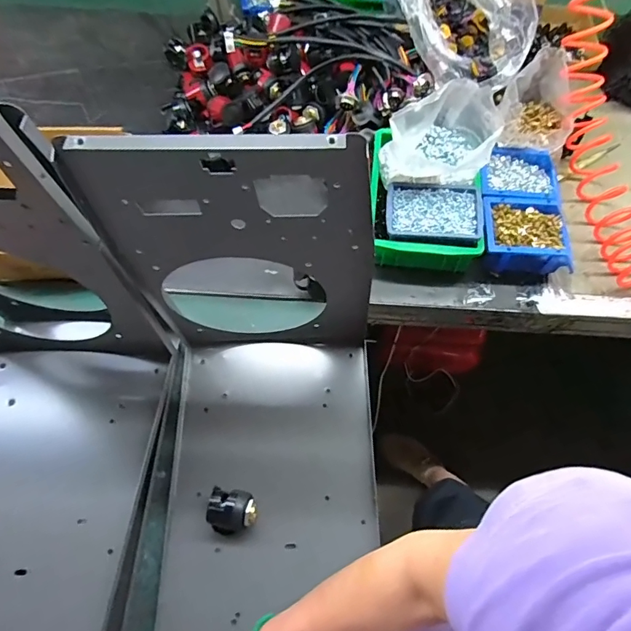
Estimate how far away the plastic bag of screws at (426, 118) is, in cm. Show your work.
Edges: (390, 129), (502, 129)
Physical size ≈ 18.1 cm
Size in the image = 502 - 390 = 112 px
Focal length ≈ 440 px
Depth = focal length * physical size / size in the image = 440 * 18.1 / 112 = 71.1 cm
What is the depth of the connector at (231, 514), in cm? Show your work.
Edges: (205, 512), (257, 512)
Physical size ≈ 6.4 cm
Size in the image = 257 - 205 = 52 px
Depth = focal length * physical size / size in the image = 440 * 6.4 / 52 = 54.2 cm
